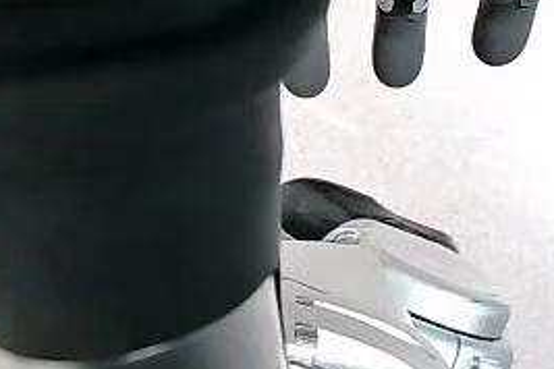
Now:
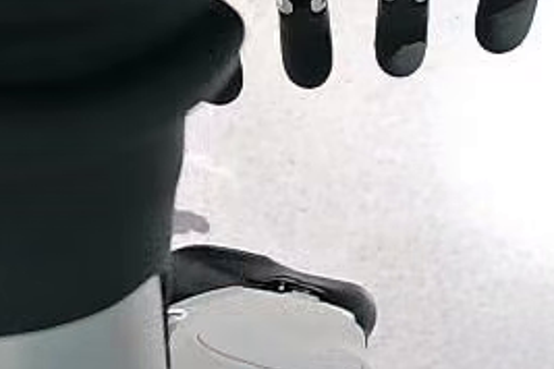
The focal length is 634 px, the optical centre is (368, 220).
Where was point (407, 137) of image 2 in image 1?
[516, 109]
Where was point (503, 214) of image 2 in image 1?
out of view
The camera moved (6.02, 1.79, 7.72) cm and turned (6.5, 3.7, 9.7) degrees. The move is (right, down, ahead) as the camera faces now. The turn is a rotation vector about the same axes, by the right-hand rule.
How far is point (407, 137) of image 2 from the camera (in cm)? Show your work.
Same point in image 1: (516, 109)
Lens distortion: small
With the camera's turn undone = (516, 109) rotated by (-6.5, -3.7, -9.7) degrees = (458, 163)
Parallax in x = 458 - 407 = 51 px
Pixels from centre = 458 - 368 = 90 px
Depth = (focal length * move right - pixels from centre * move ahead) / parallax = (634 * 6.02 - 90 * 7.72) / 51 = (3816.68 - 694.8) / 51 = 3121.88 / 51 = 61.2 cm
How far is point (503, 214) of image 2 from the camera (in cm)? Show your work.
Same point in image 1: out of view, so can't triangulate
Estimated depth ~ 60.6 cm
